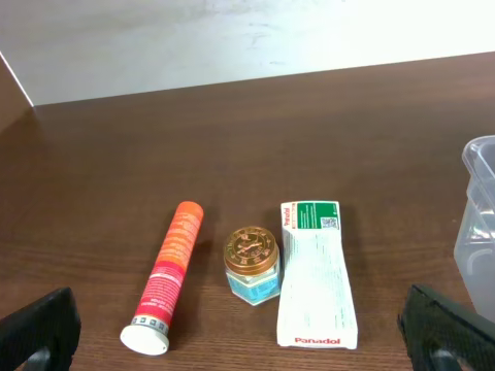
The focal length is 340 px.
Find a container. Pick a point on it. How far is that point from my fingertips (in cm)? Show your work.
Where the fingertips would meet: at (239, 304), depth ≈ 9.5 cm
Container: at (250, 247), depth ≈ 24.3 cm
Forward = object depth − fingertip depth = 24.3 − 9.5 = 14.8 cm
Right of the fingertips ≈ 0.6 cm
Down from the fingertips ≈ 1.1 cm
Straight-line distance = √(forward² + right² + down²) = √(14.8² + 0.6² + 1.1²) = 14.9 cm
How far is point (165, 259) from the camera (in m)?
0.28
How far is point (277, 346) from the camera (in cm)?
23.5
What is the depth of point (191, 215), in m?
0.32
